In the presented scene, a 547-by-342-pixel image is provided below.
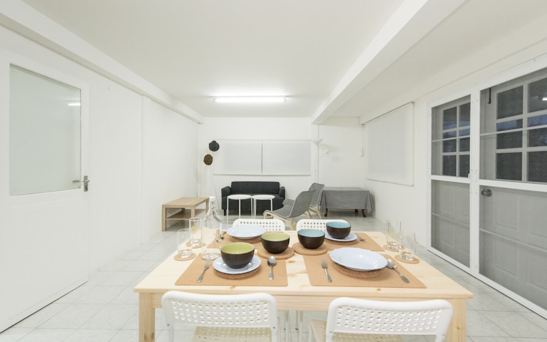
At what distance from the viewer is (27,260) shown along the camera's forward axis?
77.3 inches

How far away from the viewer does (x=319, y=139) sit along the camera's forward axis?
572 cm

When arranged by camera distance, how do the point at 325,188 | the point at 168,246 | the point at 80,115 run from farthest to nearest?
the point at 325,188
the point at 168,246
the point at 80,115

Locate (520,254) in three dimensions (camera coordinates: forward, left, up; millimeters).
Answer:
(2101, -2308, -775)

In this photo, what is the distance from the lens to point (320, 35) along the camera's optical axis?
225 centimetres

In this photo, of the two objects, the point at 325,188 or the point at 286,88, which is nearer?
the point at 286,88

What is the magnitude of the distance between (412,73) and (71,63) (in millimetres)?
3960

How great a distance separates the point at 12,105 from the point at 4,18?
61 centimetres

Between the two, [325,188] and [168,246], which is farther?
[325,188]

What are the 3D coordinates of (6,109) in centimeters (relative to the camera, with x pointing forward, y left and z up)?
(183, 198, 46)

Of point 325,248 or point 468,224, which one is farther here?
point 468,224

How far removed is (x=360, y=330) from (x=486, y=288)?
242cm

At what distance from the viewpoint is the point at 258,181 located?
6.25m

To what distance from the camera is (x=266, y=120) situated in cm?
626

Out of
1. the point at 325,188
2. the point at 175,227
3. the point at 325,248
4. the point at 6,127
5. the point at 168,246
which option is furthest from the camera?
the point at 325,188

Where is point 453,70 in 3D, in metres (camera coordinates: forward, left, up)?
(2.76, -2.18, 1.21)

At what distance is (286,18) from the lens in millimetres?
1994

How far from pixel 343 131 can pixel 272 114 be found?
1.91m

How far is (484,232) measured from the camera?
8.06 feet

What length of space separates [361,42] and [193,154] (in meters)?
4.63

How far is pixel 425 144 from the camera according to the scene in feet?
11.0

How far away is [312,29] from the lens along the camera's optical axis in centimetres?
215

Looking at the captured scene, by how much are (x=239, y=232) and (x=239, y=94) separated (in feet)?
10.4
